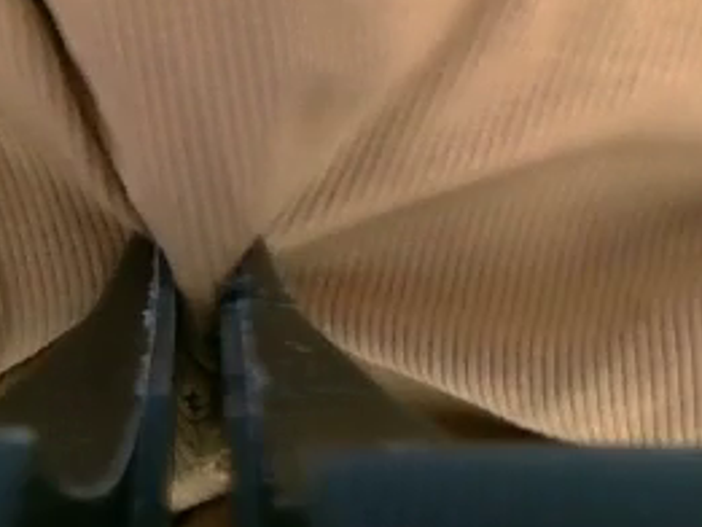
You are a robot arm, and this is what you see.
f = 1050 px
> What is the distance between the camera and the spot at pixel 6,4 (m)?
0.116
> Find out if the ribbed fabric seen at 192,278 is farther than 0.2m from the camera
No
> What is the distance between the camera and the spot at pixel 117,168 (m)?
0.123
> Depth estimate for the spot at pixel 200,353, please. Report lengths in m.
0.130
